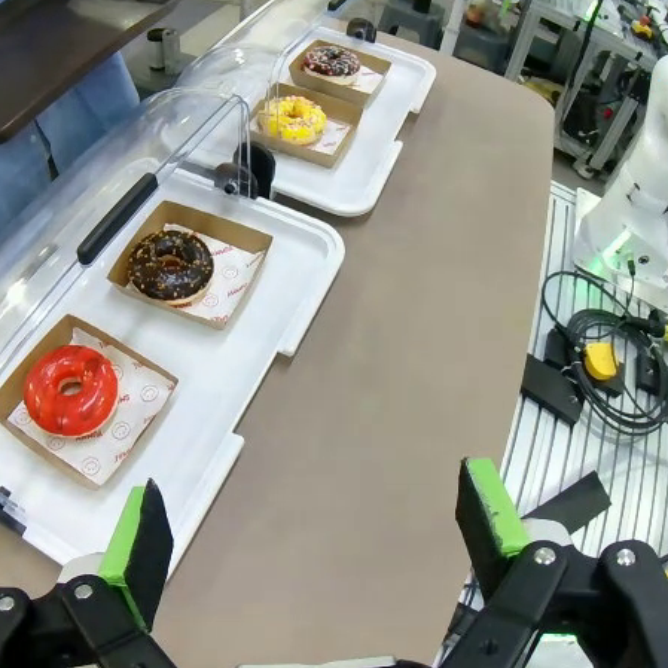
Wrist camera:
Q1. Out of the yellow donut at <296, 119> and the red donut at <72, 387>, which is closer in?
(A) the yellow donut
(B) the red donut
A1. (B) the red donut

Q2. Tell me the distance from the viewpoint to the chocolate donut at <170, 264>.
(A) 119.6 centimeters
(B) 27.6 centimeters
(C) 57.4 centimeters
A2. (C) 57.4 centimeters

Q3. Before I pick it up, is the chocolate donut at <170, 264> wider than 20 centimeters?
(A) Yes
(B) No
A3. (B) No

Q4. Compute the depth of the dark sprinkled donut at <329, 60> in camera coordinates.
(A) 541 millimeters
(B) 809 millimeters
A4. (B) 809 millimeters

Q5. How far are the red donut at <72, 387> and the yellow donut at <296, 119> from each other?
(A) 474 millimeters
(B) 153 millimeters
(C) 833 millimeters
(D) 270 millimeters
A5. (A) 474 millimeters

